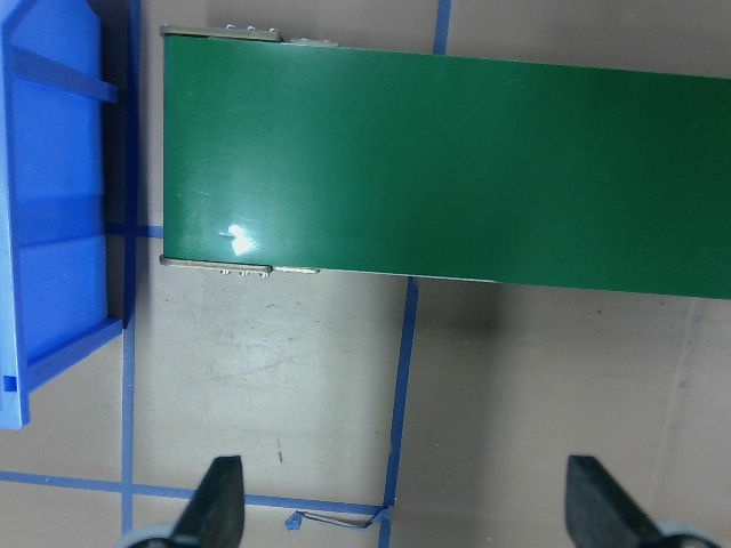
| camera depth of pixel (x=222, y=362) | 462 mm |
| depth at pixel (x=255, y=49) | 350 mm |
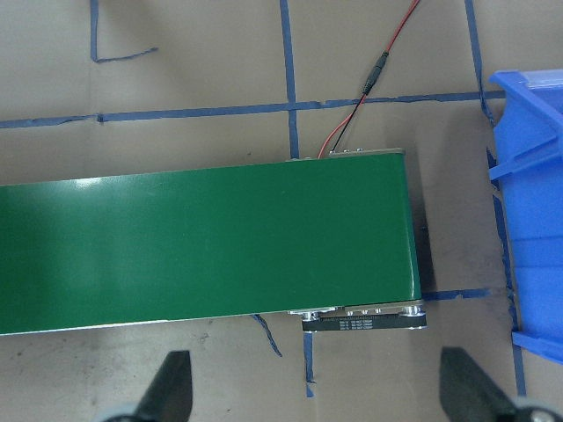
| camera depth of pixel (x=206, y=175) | 419 mm |
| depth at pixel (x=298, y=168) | 419 mm |
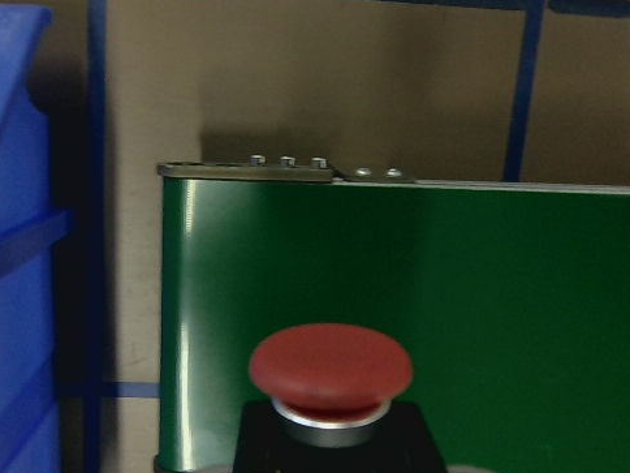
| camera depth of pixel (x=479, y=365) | 304 mm |
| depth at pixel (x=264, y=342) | 167 mm |
